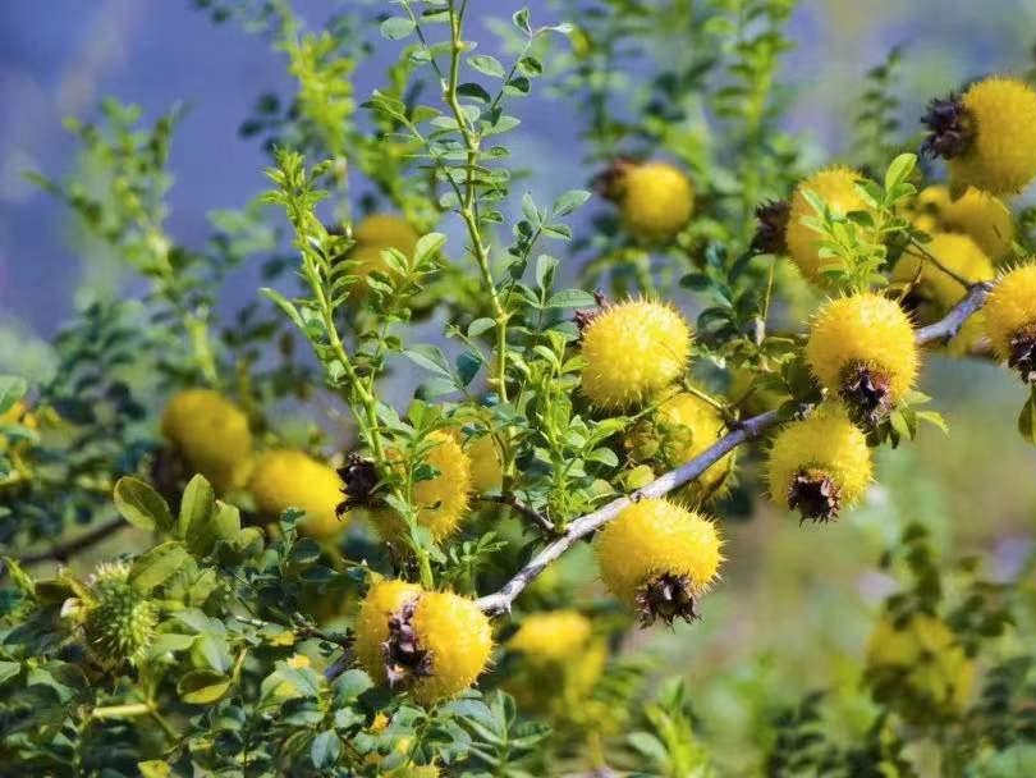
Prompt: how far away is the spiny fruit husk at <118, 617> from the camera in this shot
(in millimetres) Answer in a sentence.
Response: It's roughly 609 mm from the lens.

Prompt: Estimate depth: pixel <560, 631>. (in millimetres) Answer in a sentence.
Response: It's 805 mm away.

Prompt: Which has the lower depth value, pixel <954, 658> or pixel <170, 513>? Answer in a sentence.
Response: Pretty sure it's pixel <170, 513>.

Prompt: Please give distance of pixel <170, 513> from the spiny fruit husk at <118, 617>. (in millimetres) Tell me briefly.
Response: Straight line: 34 mm.

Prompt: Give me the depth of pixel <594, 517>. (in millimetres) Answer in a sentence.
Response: That's 608 mm.

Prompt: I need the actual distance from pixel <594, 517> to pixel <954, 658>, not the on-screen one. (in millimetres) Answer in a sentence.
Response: They're about 231 mm apart.

